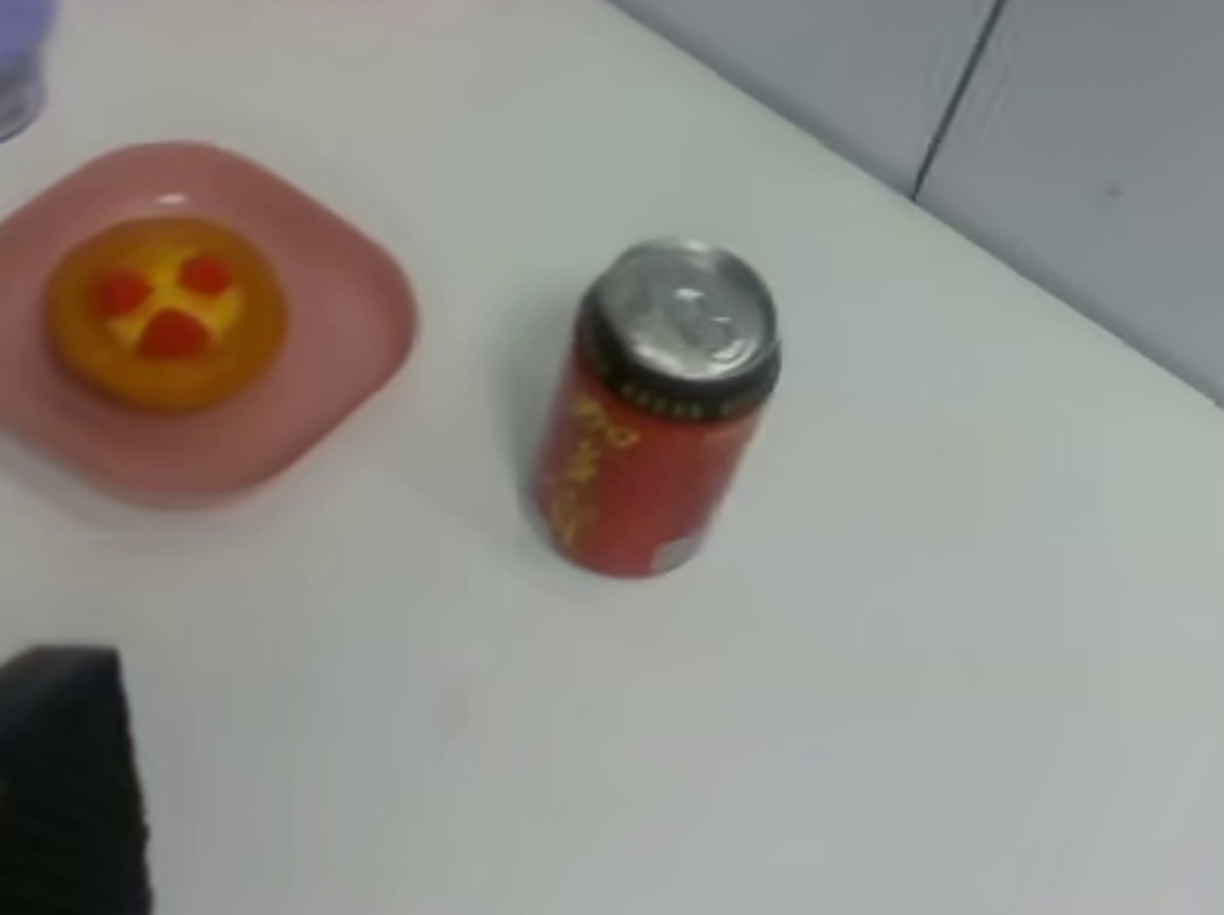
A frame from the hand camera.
**Question:** Teleop here, how wide is the red can so I can set the jaws? Report lengths in cm. No need to be exact.
**Answer:** Roughly 6 cm.

